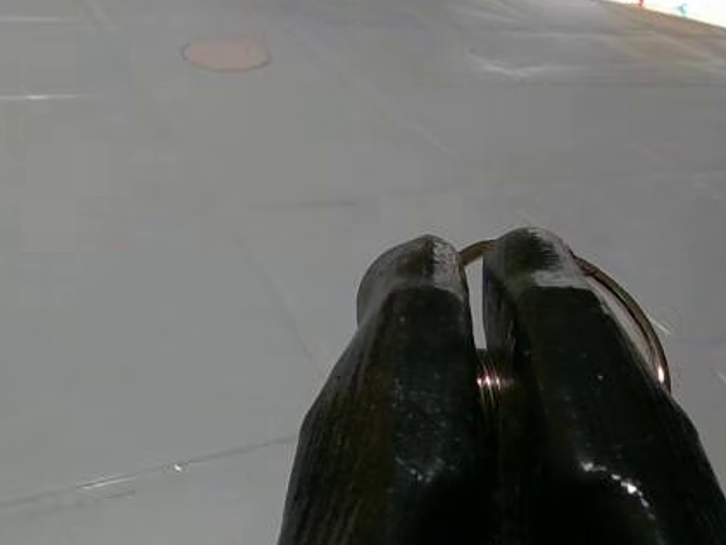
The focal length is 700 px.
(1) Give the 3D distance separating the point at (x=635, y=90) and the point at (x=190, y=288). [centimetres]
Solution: approx 34.2 cm
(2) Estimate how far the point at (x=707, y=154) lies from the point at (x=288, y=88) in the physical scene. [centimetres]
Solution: Approximately 23.3 cm.
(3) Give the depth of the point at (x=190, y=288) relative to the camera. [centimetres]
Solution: Estimated at 22.7 cm.
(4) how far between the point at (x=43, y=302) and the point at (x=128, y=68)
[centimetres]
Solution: Looks like 19.6 cm.
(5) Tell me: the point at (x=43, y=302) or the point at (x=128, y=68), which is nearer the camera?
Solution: The point at (x=43, y=302) is the nearer one.
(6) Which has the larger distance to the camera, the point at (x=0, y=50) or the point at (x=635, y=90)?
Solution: The point at (x=635, y=90) is the more distant one.
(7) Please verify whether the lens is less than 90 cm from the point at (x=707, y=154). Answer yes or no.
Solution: Yes
